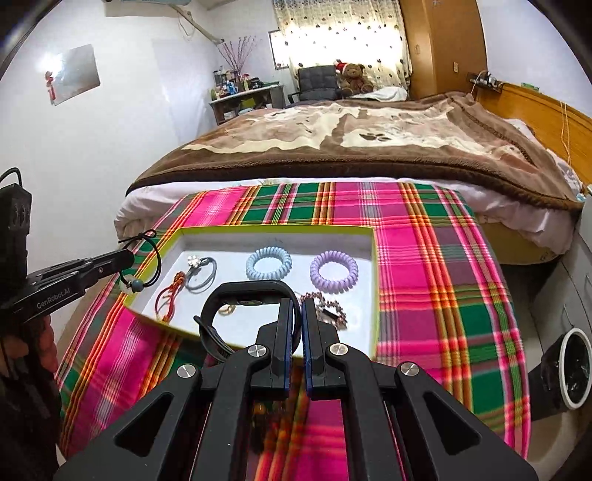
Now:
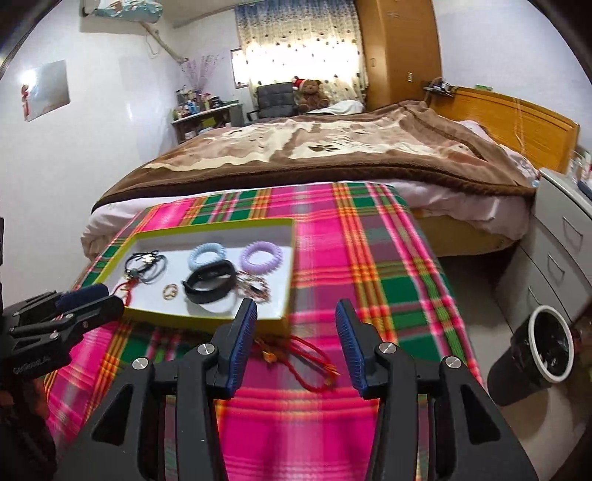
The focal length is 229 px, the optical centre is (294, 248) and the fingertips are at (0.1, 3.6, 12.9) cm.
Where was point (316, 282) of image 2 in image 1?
[396, 306]
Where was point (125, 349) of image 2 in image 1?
[170, 369]
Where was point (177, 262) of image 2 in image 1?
[228, 268]
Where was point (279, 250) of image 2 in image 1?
[355, 263]
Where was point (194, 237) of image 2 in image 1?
[250, 238]
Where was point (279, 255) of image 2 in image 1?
[356, 271]
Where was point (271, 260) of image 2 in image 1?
[347, 276]
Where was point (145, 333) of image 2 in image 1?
[193, 353]
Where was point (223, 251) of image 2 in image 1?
[288, 259]
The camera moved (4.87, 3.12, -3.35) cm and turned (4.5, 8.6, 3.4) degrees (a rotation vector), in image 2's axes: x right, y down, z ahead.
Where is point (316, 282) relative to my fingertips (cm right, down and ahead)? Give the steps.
Match in image 1: (396, 306)
Lens distortion: too large to triangulate
Depth ≈ 24.3 cm
Right of the camera = (x − centre x) × depth / focal length = (316 − 294) × 24.3 / 229 = 2.3 cm
Down from the camera = (y − centre y) × depth / focal length = (282 − 248) × 24.3 / 229 = 3.6 cm
Offset = (right, down, depth) − fingertips = (2.3, 3.6, 24.3) − (0.1, 3.6, 12.9) = (2.2, 0.0, 11.4) cm
Would the fingertips close on that exact spot? no
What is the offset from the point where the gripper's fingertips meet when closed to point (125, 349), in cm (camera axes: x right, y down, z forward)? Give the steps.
Match in image 1: (170, 369)
Lens distortion: large, but it has little effect on this depth
Corrected for the turn = (170, 369) rotated by (-4.5, -8.6, -3.4) degrees = (123, 417)
Disparity in y = 417 − 349 = 68 px
Pixels from centre = 417 − 248 = 169 px
Depth = (focal length × move down − pixels from centre × move ahead) / disparity = (229 × 3.12 − 169 × (-3.35)) / 68 = (714.48 − (-566.15)) / 68 = 1280.63 / 68 = 18.8 cm
Right of the camera ≈ -19.4 cm
Down from the camera ≈ 11.6 cm
Offset = (right, down, depth) − fingertips = (-19.4, 11.6, 18.8) − (0.1, 3.6, 12.9) = (-19.5, 8.0, 5.9) cm
Would the fingertips close on that exact spot? no
